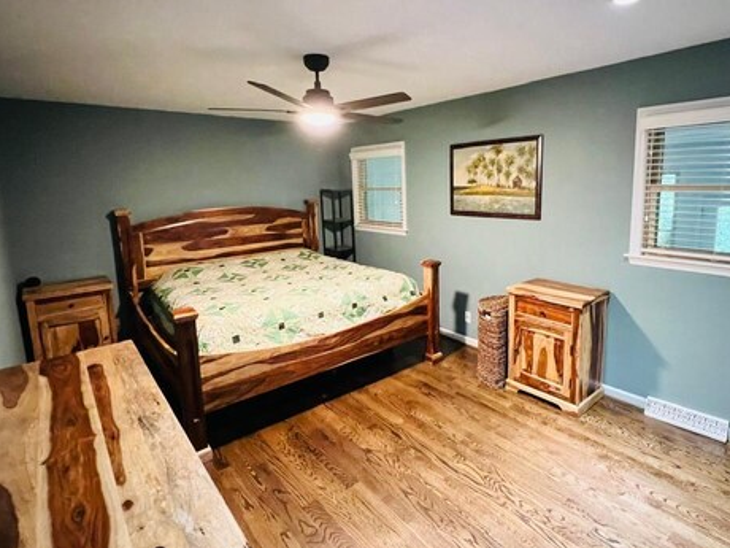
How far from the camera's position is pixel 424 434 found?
105 inches

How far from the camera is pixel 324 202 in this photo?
5.26 m

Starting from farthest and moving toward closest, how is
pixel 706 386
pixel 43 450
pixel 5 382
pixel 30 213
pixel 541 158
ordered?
pixel 30 213 → pixel 541 158 → pixel 706 386 → pixel 5 382 → pixel 43 450

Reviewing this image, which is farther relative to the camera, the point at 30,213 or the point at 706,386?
the point at 30,213

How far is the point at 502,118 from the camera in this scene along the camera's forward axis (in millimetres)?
3273

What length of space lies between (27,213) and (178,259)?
1.20 m

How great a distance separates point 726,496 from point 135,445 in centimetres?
266

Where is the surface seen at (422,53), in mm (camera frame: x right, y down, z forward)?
(357, -1322, 2340)

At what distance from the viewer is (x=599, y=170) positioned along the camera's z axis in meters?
2.74

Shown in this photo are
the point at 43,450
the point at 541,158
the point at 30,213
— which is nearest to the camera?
the point at 43,450

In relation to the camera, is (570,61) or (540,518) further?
(570,61)

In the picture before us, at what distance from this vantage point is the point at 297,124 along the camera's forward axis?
4819 millimetres

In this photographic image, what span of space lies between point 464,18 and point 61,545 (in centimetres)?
227

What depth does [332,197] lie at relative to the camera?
5202 mm

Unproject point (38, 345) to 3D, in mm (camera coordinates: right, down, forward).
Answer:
(-2513, 530, 3541)

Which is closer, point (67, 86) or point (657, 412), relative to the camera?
point (657, 412)

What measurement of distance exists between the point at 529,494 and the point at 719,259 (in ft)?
5.79

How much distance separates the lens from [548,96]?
2.92 m

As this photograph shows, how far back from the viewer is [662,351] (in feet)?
8.62

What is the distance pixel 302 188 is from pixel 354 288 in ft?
7.29

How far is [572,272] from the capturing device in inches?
120

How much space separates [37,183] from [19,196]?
0.16 m

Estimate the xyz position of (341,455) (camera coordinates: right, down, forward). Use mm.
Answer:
(-112, 1043, 2538)
